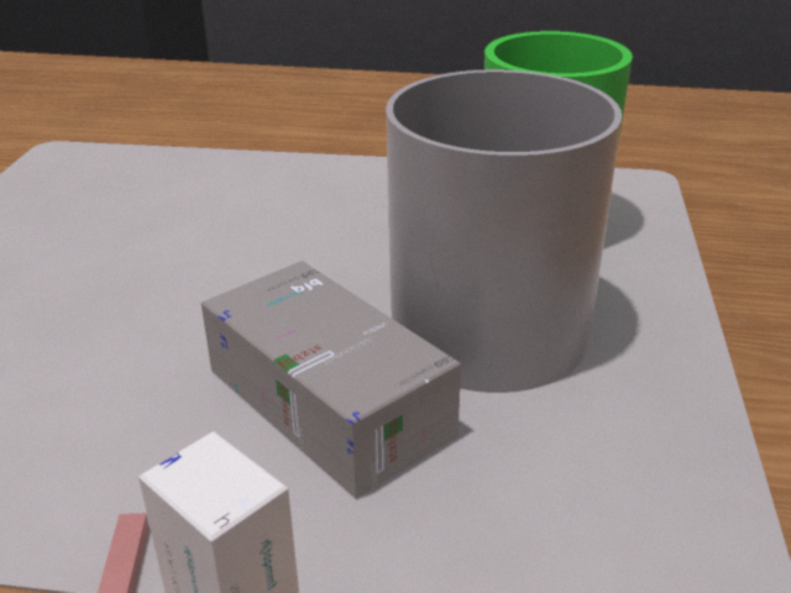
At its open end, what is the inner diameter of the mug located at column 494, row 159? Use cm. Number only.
8.4

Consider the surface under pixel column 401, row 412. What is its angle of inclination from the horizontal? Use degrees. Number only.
90

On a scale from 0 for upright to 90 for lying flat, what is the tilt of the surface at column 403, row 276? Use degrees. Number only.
1

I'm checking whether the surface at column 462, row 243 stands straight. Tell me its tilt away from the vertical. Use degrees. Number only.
0

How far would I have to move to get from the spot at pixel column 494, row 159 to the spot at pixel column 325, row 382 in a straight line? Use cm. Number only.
9.7

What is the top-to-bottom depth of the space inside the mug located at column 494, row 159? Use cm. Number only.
10.2

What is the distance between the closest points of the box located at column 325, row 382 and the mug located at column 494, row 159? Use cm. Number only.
1.5

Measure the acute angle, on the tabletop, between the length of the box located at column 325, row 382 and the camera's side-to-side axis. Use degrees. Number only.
49

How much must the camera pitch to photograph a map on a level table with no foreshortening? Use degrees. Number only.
57

